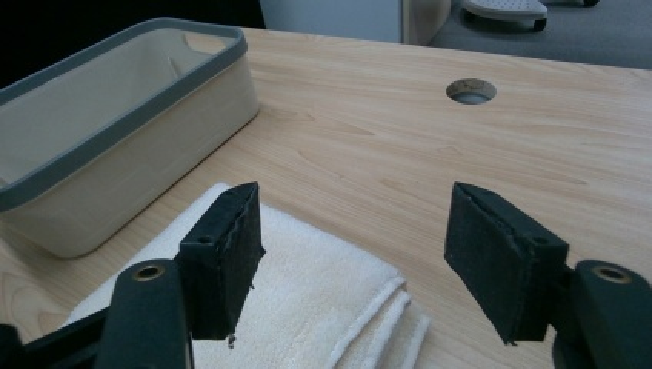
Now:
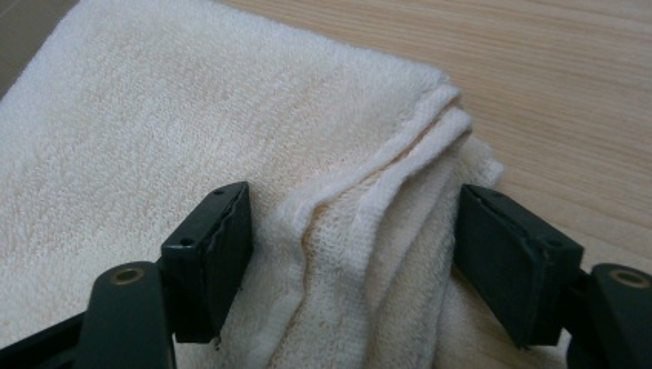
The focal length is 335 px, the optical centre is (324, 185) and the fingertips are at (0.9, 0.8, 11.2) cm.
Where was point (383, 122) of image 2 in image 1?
[372, 287]
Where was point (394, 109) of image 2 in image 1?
[377, 283]
